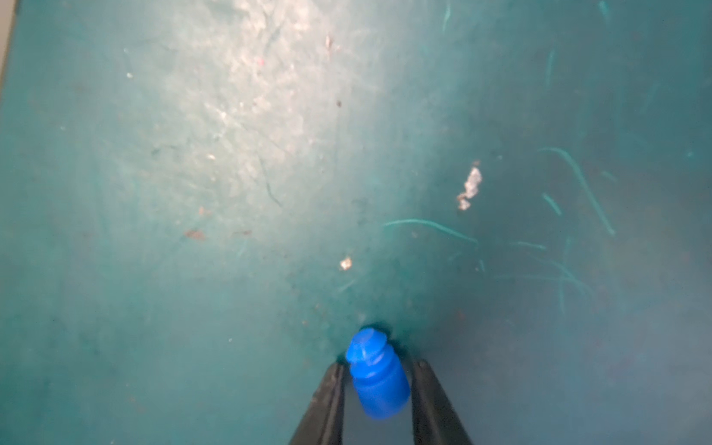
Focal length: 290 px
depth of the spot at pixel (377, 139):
8.2 centimetres
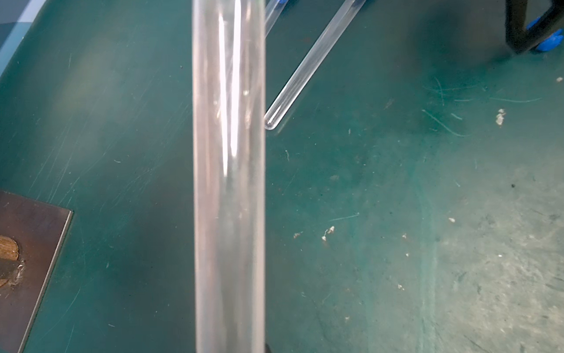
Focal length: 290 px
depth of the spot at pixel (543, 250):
21.2 centimetres
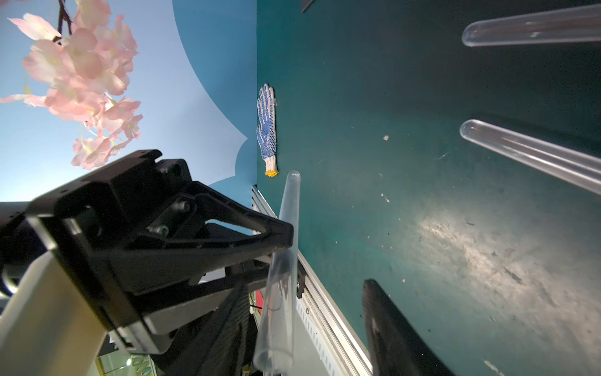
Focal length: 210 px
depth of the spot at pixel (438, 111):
17.2 centimetres
